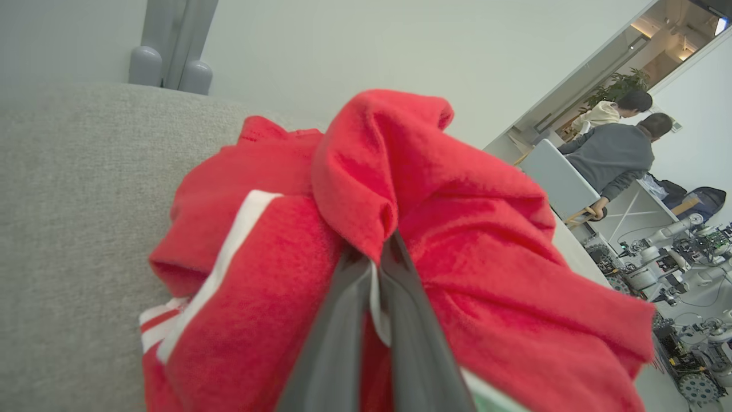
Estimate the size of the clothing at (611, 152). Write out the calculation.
Real size: about 49.3 cm
Endpoints: (590, 129), (635, 179)
Size in pixels = sqrt((635 - 590)^2 + (179 - 129)^2) = 67 px
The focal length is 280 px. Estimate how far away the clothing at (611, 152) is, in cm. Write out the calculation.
Distance = focal length * real size / size in pixels = 280 * 49.3 / 67 = 206.0 cm
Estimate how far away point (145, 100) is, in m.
0.21
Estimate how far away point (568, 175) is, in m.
2.18
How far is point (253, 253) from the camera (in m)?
0.09
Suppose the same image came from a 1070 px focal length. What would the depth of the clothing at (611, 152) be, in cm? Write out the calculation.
Distance = focal length * real size / size in pixels = 1070 * 49.3 / 67 = 787.3 cm
